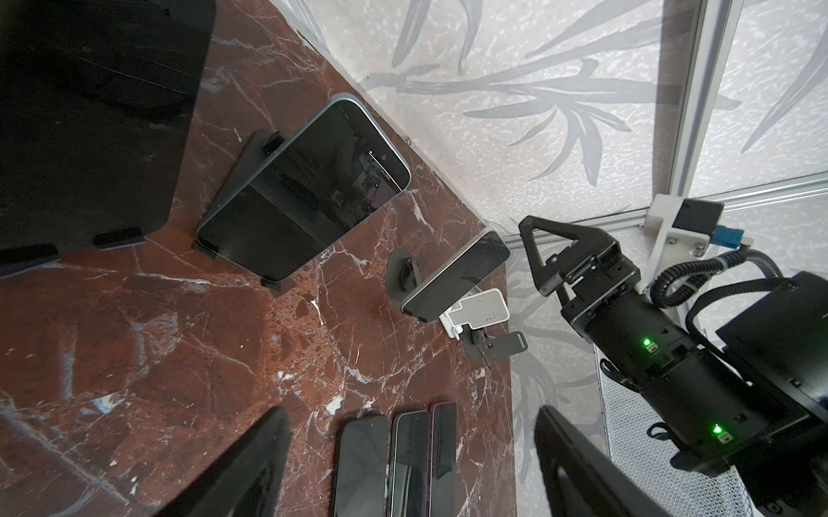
> From the black phone @ (484, 252), which vertical direction in the image leads to the dark phone stand @ (265, 141)? Say up or down.
up
> The dark glossy phone @ (334, 173) is the goal; which way does the black phone @ (484, 252) move relative to the camera: farther or closer?
closer
> Someone wants to drag the black phone @ (484, 252) to the dark phone stand @ (265, 141). Do they drag it right or left in the picture?
left
> Does the dark glossy phone @ (334, 173) measure less than 50 millimetres in width? True or false?
false
> left or right: which way does the black phone @ (484, 252) go to reach the dark glossy phone @ (334, 173)?
left
